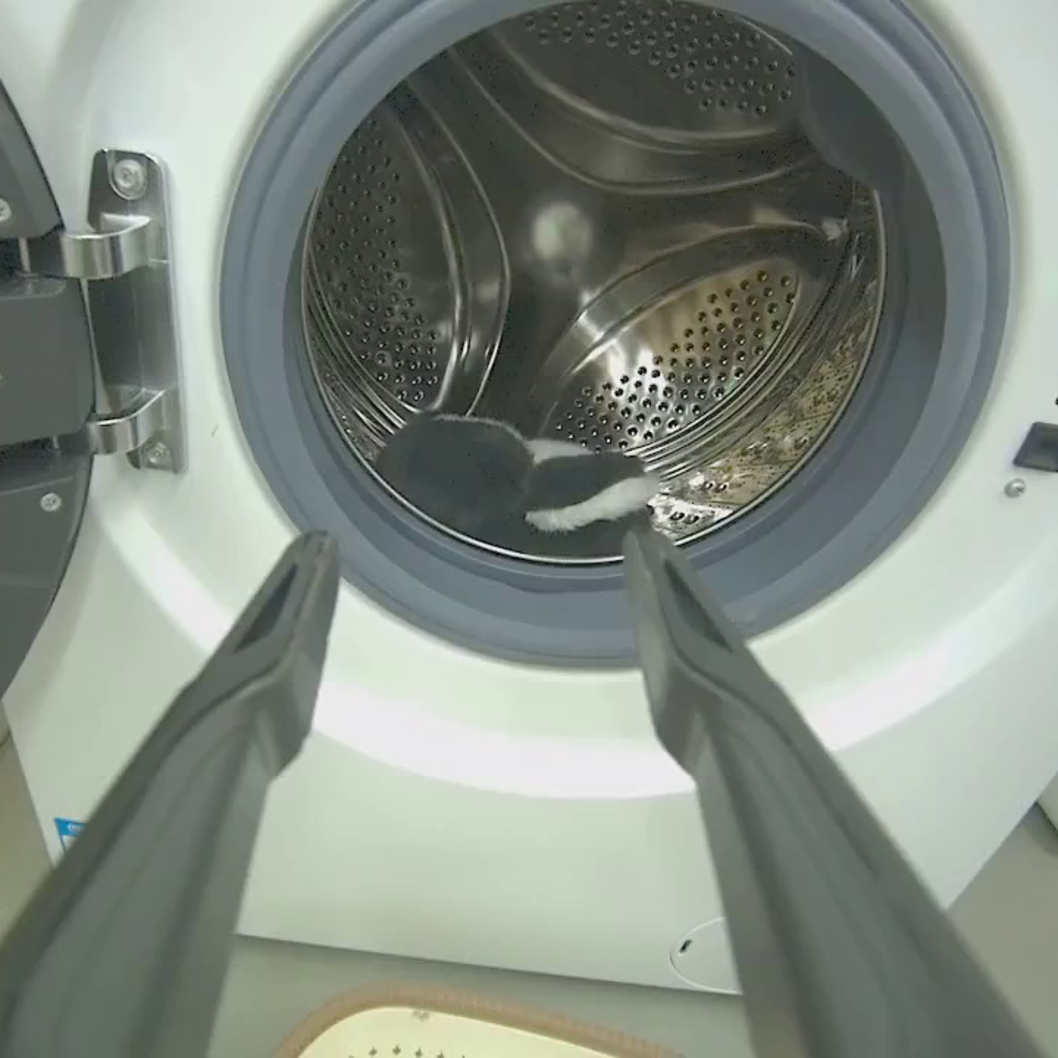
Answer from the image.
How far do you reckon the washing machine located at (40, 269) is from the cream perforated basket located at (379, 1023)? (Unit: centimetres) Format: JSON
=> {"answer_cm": 41.0}
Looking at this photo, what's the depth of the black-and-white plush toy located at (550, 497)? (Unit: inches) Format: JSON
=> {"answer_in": 19.0}
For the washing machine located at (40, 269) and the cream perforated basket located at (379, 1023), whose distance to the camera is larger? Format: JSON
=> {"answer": "cream perforated basket"}
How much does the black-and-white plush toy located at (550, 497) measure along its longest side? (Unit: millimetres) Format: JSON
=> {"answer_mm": 180}
